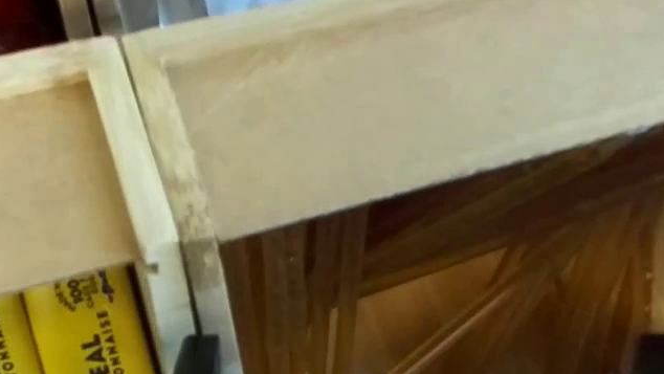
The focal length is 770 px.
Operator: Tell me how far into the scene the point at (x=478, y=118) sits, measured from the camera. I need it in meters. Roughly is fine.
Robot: 0.17 meters
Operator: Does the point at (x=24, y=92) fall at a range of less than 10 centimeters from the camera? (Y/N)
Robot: N
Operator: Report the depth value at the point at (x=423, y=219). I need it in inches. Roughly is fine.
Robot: 9 inches
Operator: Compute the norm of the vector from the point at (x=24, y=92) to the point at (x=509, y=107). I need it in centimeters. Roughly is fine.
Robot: 10 centimeters
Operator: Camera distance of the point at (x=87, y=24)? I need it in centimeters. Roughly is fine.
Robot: 23 centimeters
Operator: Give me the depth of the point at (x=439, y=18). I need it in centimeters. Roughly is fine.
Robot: 17 centimeters
